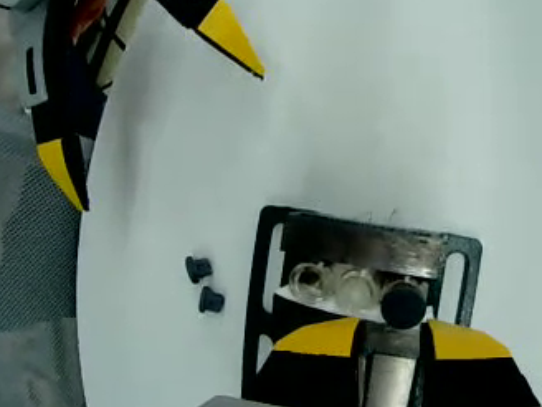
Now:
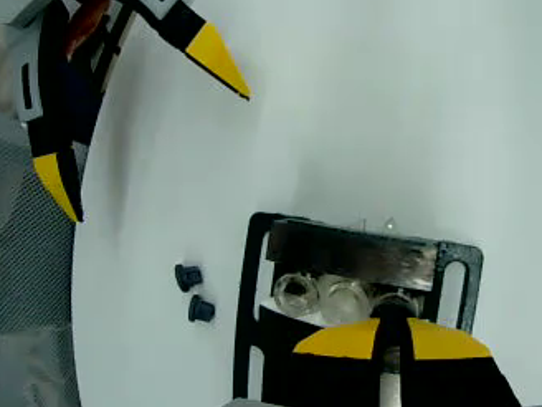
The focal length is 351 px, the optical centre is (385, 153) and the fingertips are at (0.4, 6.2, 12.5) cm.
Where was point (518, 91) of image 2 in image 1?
[515, 92]
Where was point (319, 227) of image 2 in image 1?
[328, 219]
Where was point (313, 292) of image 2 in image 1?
[326, 280]
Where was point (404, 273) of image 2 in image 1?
[411, 262]
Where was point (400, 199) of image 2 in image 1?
[405, 191]
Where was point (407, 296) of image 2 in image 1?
[414, 283]
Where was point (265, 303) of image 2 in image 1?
[279, 292]
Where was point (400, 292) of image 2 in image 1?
[408, 279]
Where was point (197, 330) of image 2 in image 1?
[207, 320]
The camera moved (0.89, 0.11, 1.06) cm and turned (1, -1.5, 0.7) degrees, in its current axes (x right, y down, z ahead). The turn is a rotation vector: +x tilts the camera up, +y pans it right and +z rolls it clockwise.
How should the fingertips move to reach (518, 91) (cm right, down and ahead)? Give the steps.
Match in image 1: (515, 92)
Lens distortion: small
With the camera's turn undone = (515, 92) rotated by (-1, 1.5, -0.7) degrees = (524, 96)
Disparity in x = 524 - 518 = 6 px, too small to triangulate
Depth by eye ≈ 21.2 cm
Right of the camera ≈ 8.5 cm
Down from the camera ≈ -4.0 cm
Offset = (right, down, depth) - fingertips = (8.5, -4.0, 21.2) - (0.4, 6.2, 12.5) = (8.1, -10.2, 8.7) cm
Between the fingers? no
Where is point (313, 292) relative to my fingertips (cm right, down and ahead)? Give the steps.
Match in image 1: (326, 280)
Lens distortion: noticeable, but triangulation still works here
With the camera's turn undone = (326, 280) rotated by (-1, 1.5, -0.7) degrees = (337, 287)
Disparity in x = 337 - 313 = 24 px
Pixels from centre = 337 - 385 = -48 px
Depth = (focal length * move right - pixels from centre * move ahead) / disparity = (351 * 0.89 - (-48) * 1.06) / 24 = (312.39 - (-50.88)) / 24 = 363.27 / 24 = 15.1 cm
Right of the camera ≈ -3.4 cm
Down from the camera ≈ 6.4 cm
Offset = (right, down, depth) - fingertips = (-3.4, 6.4, 15.1) - (0.4, 6.2, 12.5) = (-3.8, 0.2, 2.6) cm
Between the fingers? no
